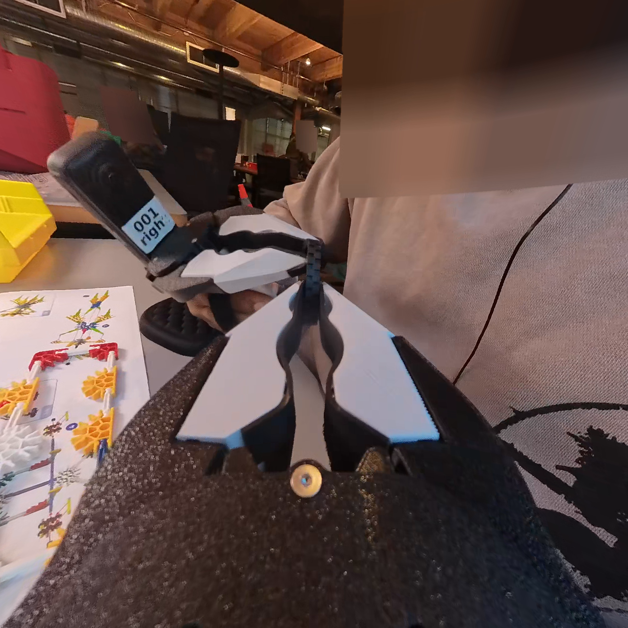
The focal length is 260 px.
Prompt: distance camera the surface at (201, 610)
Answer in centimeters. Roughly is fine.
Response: 4 cm

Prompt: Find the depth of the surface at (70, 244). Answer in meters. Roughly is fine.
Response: 0.51 m

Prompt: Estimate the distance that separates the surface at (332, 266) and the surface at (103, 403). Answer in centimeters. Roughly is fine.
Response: 31 cm

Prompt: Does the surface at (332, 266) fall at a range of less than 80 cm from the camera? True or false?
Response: True

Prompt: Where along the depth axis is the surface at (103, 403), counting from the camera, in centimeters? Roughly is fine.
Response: 22 cm

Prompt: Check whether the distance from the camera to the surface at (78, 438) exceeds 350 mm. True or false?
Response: False

